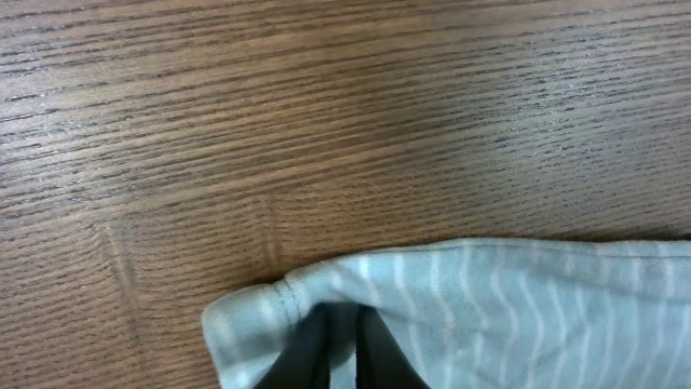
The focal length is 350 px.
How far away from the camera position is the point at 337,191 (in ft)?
0.303

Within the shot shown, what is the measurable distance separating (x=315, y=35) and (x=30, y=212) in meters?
0.077

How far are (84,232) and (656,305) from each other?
0.176m

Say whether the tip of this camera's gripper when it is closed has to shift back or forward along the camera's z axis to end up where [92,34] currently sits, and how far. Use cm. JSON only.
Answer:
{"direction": "back", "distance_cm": 2.1}

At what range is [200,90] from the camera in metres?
0.081

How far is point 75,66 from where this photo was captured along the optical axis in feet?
0.245

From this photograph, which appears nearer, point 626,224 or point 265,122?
point 265,122

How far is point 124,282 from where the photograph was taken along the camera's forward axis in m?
0.087

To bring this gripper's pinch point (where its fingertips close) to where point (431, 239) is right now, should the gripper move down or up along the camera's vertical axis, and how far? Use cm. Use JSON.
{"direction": "up", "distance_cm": 2.1}

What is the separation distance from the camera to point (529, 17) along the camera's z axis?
0.093 meters

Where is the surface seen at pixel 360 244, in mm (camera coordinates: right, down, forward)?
(4, 14, 97)

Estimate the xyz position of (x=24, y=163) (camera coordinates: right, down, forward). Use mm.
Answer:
(-71, -7, 77)

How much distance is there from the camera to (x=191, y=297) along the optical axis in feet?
0.297

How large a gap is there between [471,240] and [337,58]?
0.206 ft

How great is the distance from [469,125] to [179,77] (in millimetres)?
74

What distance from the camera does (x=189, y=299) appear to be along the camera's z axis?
91 millimetres

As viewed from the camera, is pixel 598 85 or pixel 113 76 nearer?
pixel 113 76

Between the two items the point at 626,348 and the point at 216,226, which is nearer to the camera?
the point at 216,226

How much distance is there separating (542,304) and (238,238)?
9.5 centimetres

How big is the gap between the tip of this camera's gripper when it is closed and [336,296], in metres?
0.006

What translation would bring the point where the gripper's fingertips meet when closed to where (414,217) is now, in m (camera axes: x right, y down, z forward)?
(0.020, -0.027, 0.003)

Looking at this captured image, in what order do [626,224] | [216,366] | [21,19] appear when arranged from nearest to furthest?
[21,19], [216,366], [626,224]

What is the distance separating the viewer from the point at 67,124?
7.7cm

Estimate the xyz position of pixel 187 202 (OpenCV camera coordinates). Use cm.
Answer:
(-3.9, 0.2, 8.6)

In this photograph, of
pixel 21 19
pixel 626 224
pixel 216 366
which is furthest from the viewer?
pixel 626 224

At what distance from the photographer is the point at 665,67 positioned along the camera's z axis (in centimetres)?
10.5

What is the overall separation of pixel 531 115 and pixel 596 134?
0.079 feet
